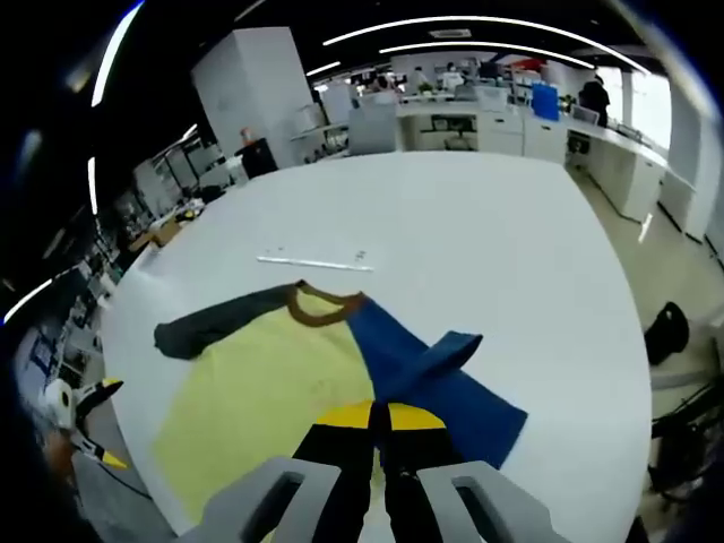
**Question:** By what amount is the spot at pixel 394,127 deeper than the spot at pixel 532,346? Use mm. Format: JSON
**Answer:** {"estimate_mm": 1133}

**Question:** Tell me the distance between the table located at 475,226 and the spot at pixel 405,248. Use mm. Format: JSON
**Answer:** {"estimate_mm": 140}

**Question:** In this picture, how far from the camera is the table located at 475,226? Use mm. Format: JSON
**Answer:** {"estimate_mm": 402}

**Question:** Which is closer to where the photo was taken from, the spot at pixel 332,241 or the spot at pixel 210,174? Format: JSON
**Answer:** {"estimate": "spot at pixel 332,241"}

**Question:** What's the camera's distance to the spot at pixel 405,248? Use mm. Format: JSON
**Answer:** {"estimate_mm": 402}

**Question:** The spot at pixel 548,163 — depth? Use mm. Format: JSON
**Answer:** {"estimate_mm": 556}

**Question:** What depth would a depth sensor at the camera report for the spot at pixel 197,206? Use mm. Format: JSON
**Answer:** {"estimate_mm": 966}

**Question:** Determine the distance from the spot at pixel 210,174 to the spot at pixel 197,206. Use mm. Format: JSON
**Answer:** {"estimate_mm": 744}

